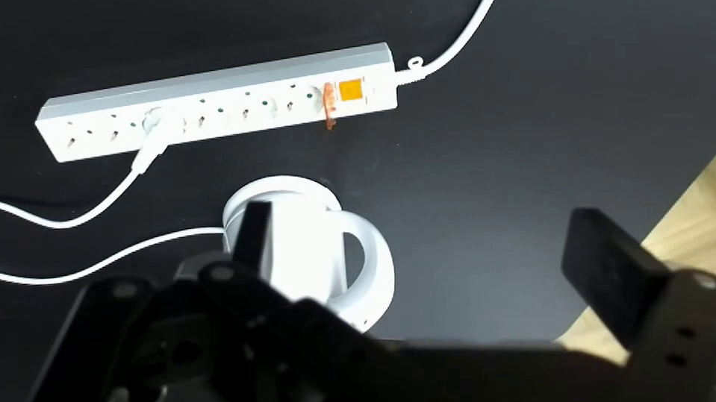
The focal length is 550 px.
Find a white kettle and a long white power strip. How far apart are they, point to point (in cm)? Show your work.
White kettle: at (304, 262), depth ≈ 51.1 cm
Long white power strip: at (278, 93), depth ≈ 49.3 cm
Gap in the image plane ≈ 15.8 cm
Depth gap = 51.1 − 49.3 = 1.8 cm
Distance = √(gap in the image plane² + depth gap²) = √(15.8² + 1.8²) = 15.9 cm
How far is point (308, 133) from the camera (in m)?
0.560
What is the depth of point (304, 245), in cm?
52.7
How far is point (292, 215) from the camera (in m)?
0.554
